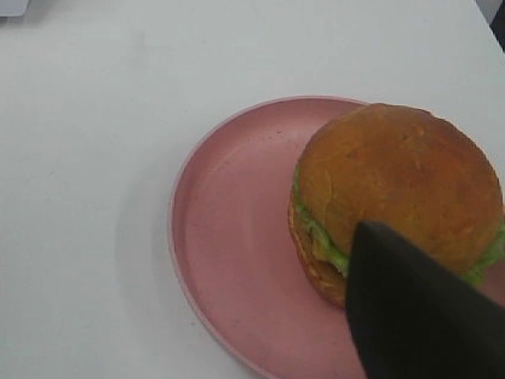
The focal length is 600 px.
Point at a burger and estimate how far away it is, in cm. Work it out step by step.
Pixel: (395, 191)
Opposite edges: (289, 216), (499, 184)
Span in the image = sqrt((499 - 289)^2 + (216 - 184)^2) = 212 px
Physical span ≈ 10.3 cm
Depth = focal length * physical span / span in the image = 600 * 10.3 / 212 = 29.2 cm
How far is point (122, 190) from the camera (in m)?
0.422
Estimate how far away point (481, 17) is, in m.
0.517
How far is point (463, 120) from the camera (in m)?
0.443
